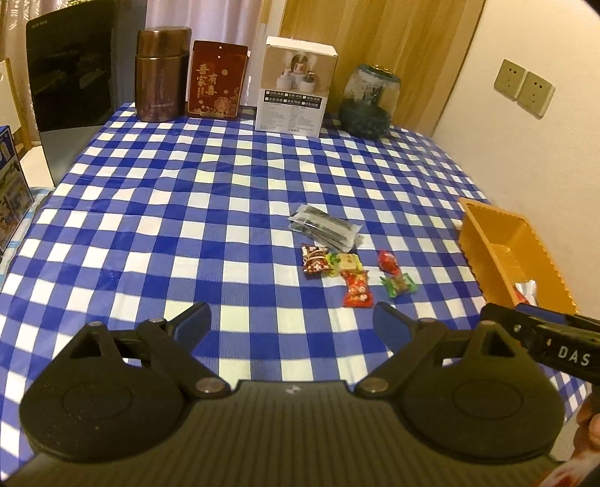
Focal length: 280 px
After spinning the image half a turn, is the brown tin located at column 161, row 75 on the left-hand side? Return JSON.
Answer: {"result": "no"}
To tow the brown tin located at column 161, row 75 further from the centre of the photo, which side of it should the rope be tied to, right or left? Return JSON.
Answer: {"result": "left"}
